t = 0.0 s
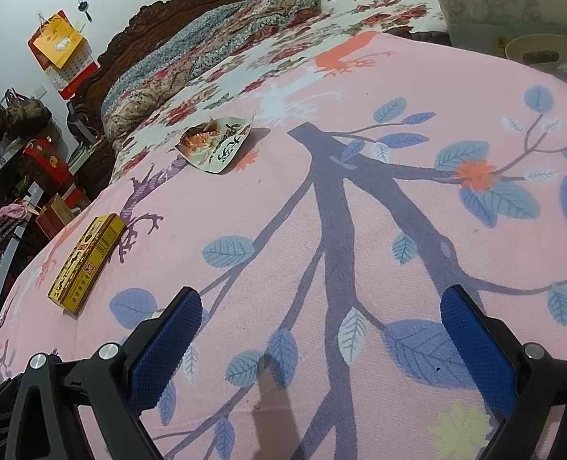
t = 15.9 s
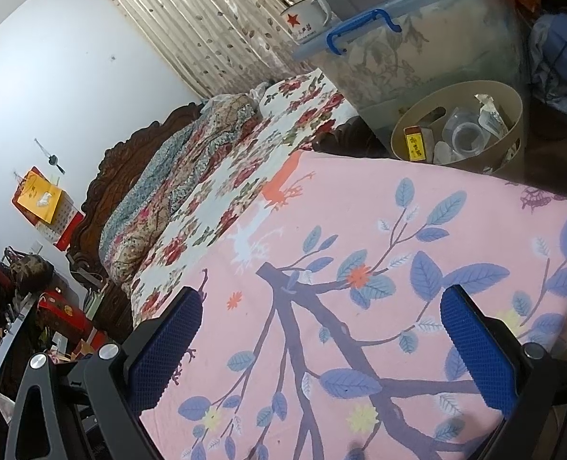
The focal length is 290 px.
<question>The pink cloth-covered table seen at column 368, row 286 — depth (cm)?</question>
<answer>approximately 26.4 centimetres</answer>
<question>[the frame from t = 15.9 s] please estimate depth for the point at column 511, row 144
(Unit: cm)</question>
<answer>approximately 26.4 centimetres</answer>
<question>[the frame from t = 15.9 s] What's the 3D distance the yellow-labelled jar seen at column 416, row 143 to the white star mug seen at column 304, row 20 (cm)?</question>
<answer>approximately 38.4 centimetres</answer>
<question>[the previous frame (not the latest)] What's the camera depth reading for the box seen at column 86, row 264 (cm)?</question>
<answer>approximately 25.6 centimetres</answer>
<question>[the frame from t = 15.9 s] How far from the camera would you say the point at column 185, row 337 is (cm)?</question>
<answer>approximately 9.9 centimetres</answer>
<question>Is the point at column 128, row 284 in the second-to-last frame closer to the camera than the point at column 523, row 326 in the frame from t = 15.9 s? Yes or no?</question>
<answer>no</answer>
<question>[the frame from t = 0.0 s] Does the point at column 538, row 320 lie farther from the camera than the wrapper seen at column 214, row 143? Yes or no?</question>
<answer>no</answer>
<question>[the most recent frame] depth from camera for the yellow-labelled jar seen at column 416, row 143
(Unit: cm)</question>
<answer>approximately 35.5 centimetres</answer>
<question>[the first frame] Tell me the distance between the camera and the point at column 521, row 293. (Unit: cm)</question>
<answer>approximately 9.4 centimetres</answer>
